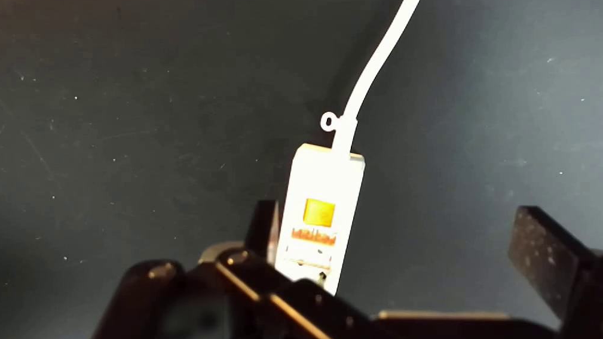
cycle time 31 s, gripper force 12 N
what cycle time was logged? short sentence The logged cycle time was 31 s.
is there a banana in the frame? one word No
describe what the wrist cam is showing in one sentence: A dark gripper is over a scuffed dark surface, next to a white rectangular device with a white cable coming out of its top end.
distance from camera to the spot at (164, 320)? 0.096 m
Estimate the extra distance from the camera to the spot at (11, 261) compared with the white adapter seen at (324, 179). 0.106 m
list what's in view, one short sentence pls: A white rectangular device, its cable, dark gripper parts and a dark surface.
